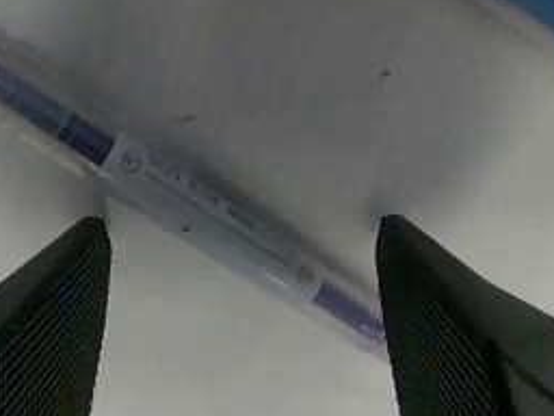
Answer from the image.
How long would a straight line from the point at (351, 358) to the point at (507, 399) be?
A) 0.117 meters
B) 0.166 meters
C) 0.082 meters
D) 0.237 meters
A)
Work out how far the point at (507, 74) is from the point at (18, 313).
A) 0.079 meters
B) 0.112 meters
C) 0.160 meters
A)
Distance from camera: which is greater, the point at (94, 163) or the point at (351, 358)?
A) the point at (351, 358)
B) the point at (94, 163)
A)
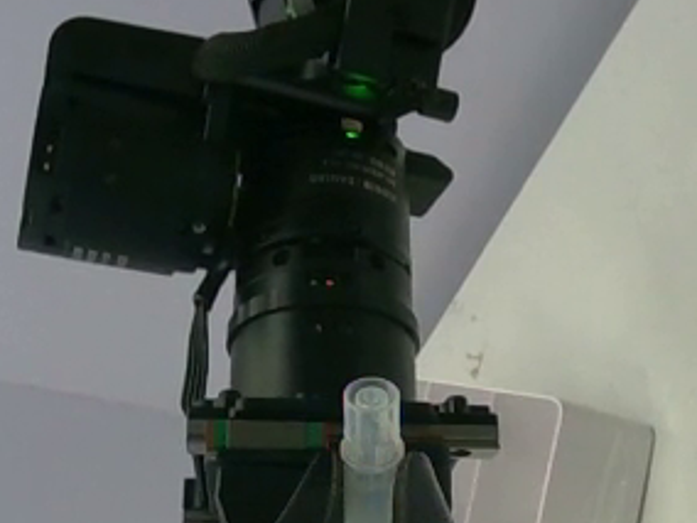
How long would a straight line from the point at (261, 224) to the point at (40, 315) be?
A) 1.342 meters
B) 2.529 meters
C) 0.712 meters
C)
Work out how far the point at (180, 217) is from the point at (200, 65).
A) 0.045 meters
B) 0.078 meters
A)
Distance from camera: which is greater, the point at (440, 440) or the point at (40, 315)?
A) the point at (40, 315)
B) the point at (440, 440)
A)
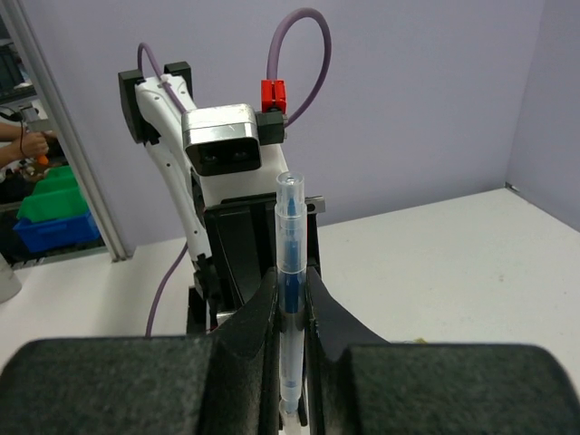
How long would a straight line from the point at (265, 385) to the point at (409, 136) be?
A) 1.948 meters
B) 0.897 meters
B)
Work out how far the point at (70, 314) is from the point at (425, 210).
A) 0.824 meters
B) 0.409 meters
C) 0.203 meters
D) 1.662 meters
A)
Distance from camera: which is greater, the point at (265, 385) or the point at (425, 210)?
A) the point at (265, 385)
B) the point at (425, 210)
B)
